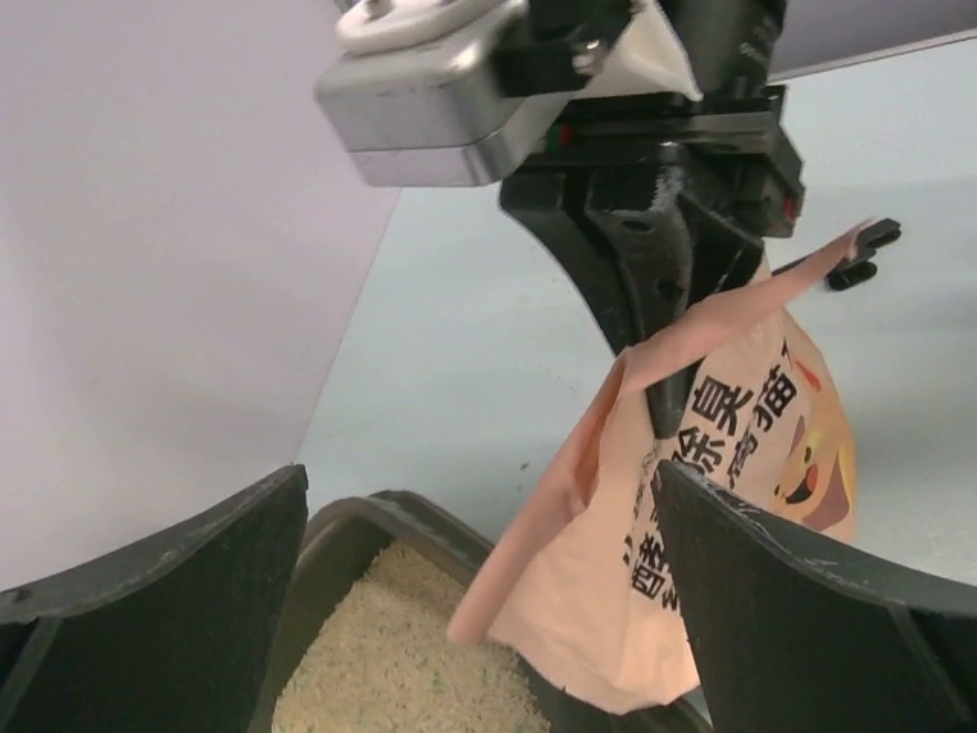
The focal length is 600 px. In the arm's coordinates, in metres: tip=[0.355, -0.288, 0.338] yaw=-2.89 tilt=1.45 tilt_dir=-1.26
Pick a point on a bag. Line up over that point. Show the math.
Bag: pixel (574, 591)
Spot straight below the gripper: (555, 497)
Offset right in the picture ≈ -0.009 m (measured in the arm's xy plane; from this camera angle, the point appears right of the landing spot)
Offset up in the picture ≈ -0.022 m
Picture right, in the arm's axes = (cos(yaw), sin(yaw)) = (cos(-2.89), sin(-2.89)) = (-0.969, -0.249)
Picture up, in the arm's axes = (-sin(yaw), cos(yaw)) = (0.249, -0.969)
Move = offset right × picture right + offset up × picture up = -0.009 × (-0.969, -0.249) + (-0.022) × (0.249, -0.969) = (0.003, 0.024) m
Target = tip + move = (0.355, -0.288) + (0.003, 0.024) = (0.358, -0.264) m
Length of the move = √(0.003² + 0.024²) = 0.024 m
Already lined up (within 0.02 m)? 0.024 ≥ 0.02, so no
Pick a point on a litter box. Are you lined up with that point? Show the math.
Litter box: pixel (351, 530)
Spot straight below the gripper: (555, 497)
Offset right in the picture ≈ -0.275 m
Offset up in the picture ≈ 0.089 m (measured in the arm's xy plane; from this camera angle, the point appears below the landing spot)
Picture right, in the arm's axes = (cos(yaw), sin(yaw)) = (cos(-2.89), sin(-2.89)) = (-0.969, -0.249)
Picture up, in the arm's axes = (-sin(yaw), cos(yaw)) = (0.249, -0.969)
Move = offset right × picture right + offset up × picture up = -0.275 × (-0.969, -0.249) + 0.089 × (0.249, -0.969) = (0.289, -0.018) m
Target = tip + move = (0.355, -0.288) + (0.289, -0.018) = (0.644, -0.306) m
Length of the move = √(0.289² + (-0.018)²) = 0.290 m
Lined up (within 0.02 m)? 0.290 ≥ 0.02, so no
